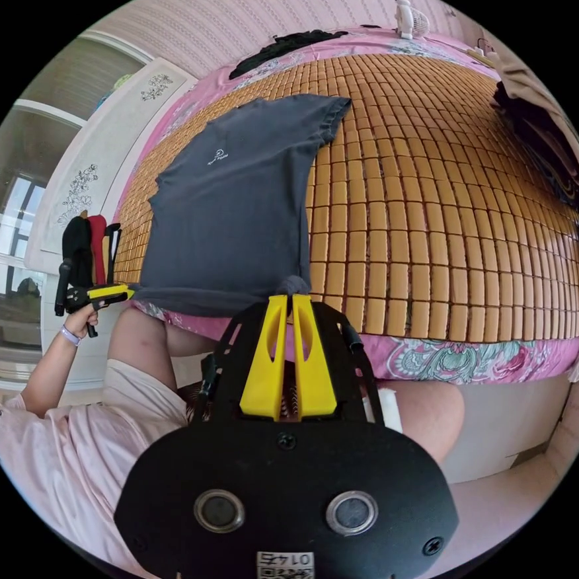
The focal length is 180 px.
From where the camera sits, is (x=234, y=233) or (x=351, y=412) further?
(x=234, y=233)

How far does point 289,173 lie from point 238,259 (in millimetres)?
167

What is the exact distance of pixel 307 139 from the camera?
0.909ft

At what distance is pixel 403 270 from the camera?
0.636 feet

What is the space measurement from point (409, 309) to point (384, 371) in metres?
0.09

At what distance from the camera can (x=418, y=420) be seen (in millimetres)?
142

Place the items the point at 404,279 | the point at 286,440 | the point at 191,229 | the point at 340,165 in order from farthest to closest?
1. the point at 191,229
2. the point at 340,165
3. the point at 404,279
4. the point at 286,440

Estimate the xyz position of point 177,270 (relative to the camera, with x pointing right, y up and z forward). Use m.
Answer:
(-0.246, 0.043, 0.362)

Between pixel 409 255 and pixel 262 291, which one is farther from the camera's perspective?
pixel 262 291

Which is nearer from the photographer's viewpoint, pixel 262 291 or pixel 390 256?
pixel 390 256

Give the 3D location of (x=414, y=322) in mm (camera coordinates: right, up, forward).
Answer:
(142, -36, 181)

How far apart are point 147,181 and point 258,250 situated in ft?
2.78

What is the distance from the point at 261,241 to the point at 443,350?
29.1 cm

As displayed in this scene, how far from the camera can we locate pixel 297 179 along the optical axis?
0.27 m

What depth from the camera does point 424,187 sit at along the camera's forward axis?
19.2 centimetres

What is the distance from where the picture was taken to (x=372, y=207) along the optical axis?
0.22 m

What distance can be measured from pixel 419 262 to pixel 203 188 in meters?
0.46

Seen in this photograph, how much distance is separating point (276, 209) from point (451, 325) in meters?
0.29

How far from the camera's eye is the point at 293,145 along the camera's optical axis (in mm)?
278

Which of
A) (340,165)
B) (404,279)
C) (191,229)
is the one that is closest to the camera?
(404,279)

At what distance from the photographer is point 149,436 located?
18.5 centimetres

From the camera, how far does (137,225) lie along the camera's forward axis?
555mm

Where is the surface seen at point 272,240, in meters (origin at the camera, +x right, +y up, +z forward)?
(-0.025, 0.073, 0.270)
